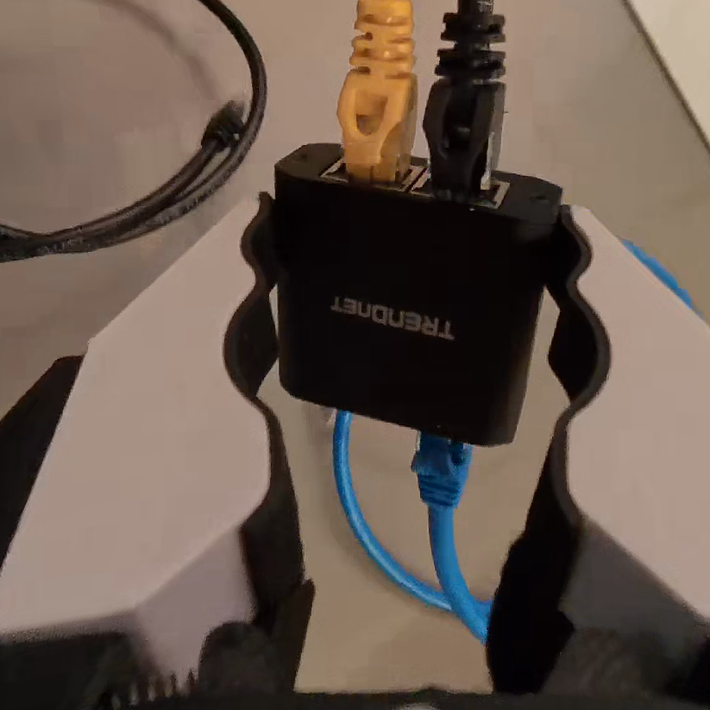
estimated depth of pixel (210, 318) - 0.100 m
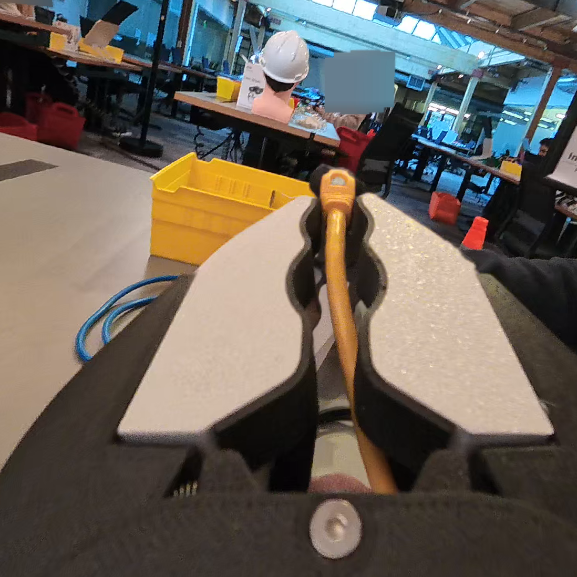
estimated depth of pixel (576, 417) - 0.063 m
